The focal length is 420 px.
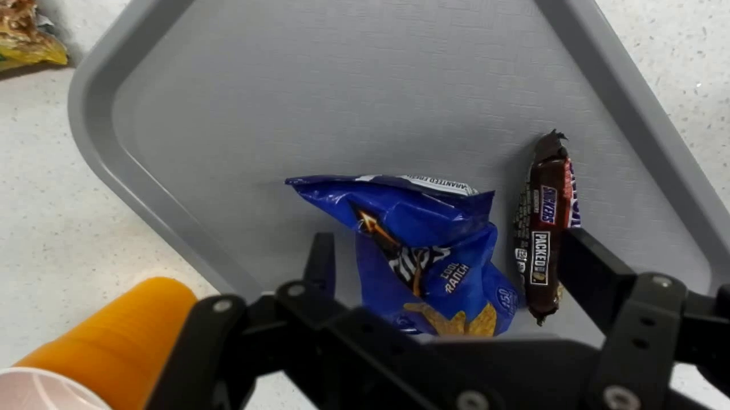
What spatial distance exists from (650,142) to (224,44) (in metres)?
0.266

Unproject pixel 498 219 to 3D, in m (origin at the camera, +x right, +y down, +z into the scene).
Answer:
(0.089, 0.013, 0.285)

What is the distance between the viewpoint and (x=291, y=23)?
253 millimetres

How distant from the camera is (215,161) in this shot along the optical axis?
0.291 meters

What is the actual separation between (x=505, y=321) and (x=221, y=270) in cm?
20.2

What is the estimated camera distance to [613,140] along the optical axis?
259mm

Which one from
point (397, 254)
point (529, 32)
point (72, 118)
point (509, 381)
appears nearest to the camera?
point (509, 381)

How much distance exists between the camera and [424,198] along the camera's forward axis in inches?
8.62

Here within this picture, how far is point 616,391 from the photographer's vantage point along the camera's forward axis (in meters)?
0.069

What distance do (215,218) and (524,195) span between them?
215mm

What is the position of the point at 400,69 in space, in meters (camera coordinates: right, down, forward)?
(0.019, -0.080, 0.256)

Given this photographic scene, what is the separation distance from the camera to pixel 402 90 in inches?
10.26

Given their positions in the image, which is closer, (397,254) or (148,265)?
(397,254)

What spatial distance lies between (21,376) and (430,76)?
0.983 ft

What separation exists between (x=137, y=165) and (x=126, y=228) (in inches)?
2.25

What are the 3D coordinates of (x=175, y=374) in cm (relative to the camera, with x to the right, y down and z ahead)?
(-3.8, 3.4, 8.2)

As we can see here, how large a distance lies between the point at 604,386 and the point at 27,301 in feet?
1.458

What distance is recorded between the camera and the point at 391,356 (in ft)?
0.266

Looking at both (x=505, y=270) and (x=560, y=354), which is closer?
(x=560, y=354)

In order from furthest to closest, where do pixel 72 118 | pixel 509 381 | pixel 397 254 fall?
pixel 72 118 → pixel 397 254 → pixel 509 381

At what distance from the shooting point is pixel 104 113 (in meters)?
0.282

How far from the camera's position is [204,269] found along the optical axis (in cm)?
30.7

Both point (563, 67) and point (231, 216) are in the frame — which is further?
point (231, 216)
